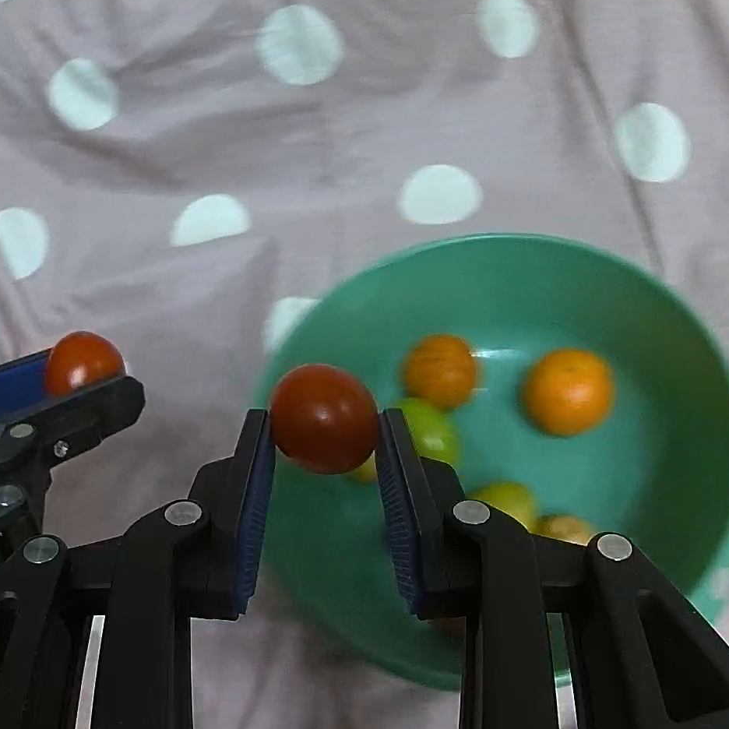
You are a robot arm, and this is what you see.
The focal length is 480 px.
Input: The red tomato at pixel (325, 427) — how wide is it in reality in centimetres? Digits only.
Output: 2.6
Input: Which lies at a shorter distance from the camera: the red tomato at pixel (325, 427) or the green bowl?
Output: red tomato
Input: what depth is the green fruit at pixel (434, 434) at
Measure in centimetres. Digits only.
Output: 21.6
